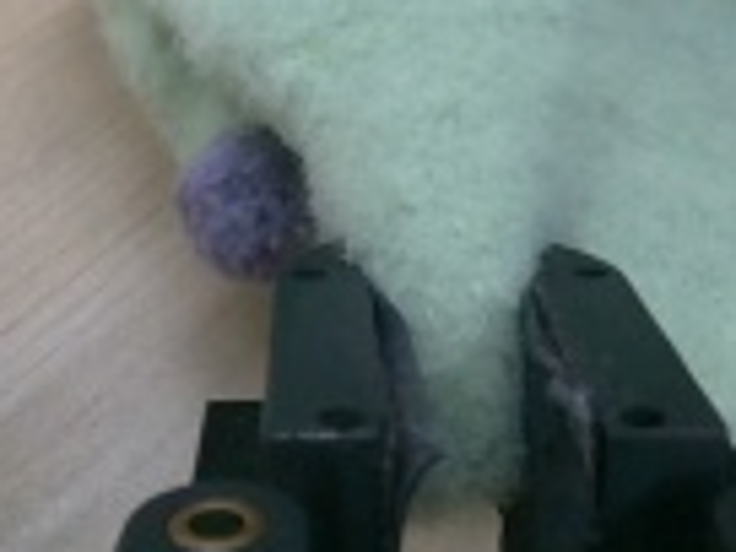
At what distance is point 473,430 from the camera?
0.293 feet

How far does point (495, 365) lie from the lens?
0.090 meters

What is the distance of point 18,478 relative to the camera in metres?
0.126

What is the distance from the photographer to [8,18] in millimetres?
156

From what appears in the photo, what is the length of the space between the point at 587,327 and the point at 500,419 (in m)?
0.010

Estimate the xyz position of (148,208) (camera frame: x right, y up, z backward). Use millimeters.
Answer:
(-27, 8, -145)

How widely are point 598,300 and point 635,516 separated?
0.065 ft

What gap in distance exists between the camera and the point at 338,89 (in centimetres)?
10.0

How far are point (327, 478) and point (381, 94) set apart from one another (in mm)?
39

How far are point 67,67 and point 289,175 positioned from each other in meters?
0.057

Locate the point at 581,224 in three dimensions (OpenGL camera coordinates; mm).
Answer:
(18, 4, -100)

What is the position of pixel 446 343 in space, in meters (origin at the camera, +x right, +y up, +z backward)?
(0.006, -0.005, -0.090)

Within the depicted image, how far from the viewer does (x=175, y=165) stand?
0.148 meters

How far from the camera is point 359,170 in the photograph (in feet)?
0.318

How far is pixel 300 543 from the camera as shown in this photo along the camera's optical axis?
0.066m

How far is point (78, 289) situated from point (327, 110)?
52 mm

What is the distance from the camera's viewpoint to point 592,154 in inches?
4.04
